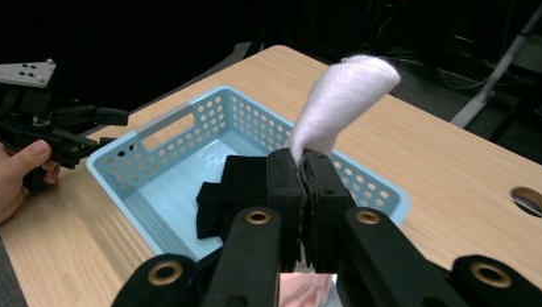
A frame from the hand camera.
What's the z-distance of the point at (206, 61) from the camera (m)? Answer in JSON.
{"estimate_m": 1.366}
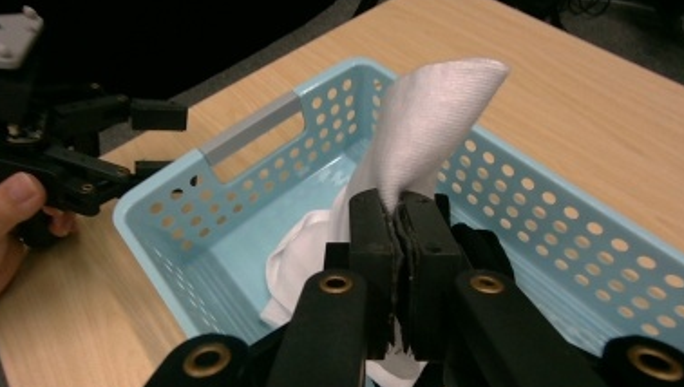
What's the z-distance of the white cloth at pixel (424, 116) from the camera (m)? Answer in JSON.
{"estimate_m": 0.099}
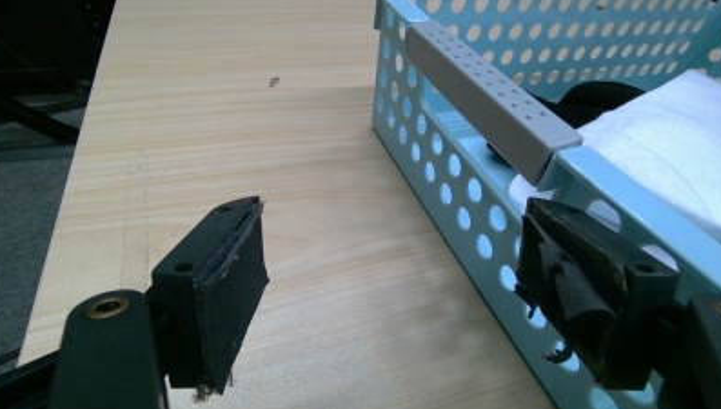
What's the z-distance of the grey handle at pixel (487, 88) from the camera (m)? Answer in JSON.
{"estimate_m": 0.114}
